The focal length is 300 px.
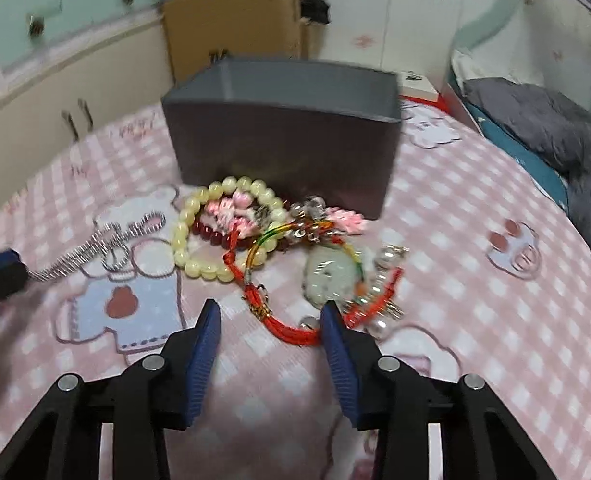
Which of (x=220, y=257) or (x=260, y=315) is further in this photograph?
(x=220, y=257)

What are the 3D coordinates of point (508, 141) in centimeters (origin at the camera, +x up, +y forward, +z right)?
(35.6, 86.0, 81.0)

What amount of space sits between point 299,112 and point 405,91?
4.413ft

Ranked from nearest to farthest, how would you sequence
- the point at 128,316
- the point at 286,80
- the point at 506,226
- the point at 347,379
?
the point at 347,379 < the point at 128,316 < the point at 506,226 < the point at 286,80

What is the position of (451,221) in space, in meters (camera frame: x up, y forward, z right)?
(0.012, 0.183, 0.107)

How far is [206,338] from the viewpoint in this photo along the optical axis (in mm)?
97

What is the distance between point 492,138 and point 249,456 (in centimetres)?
118.0

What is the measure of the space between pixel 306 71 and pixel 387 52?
1528mm

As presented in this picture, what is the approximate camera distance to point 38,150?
0.494 metres

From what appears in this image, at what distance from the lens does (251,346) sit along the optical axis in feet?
0.423

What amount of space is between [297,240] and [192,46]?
1.045 metres

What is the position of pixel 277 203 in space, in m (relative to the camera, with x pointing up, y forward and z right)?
(0.021, 0.167, -0.010)

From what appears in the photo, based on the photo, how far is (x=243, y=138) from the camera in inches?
6.31

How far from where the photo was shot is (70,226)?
173 mm

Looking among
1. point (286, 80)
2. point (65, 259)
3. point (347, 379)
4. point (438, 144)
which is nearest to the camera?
point (347, 379)

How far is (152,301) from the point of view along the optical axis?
0.140m

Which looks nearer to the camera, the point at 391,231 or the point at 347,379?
the point at 347,379

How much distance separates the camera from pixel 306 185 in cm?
17.5

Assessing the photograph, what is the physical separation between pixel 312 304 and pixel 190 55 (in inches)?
42.90

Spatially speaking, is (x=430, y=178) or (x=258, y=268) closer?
(x=258, y=268)

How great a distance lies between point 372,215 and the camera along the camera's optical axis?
0.179m

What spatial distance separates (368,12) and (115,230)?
64.74 inches

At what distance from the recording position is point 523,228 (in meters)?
0.181
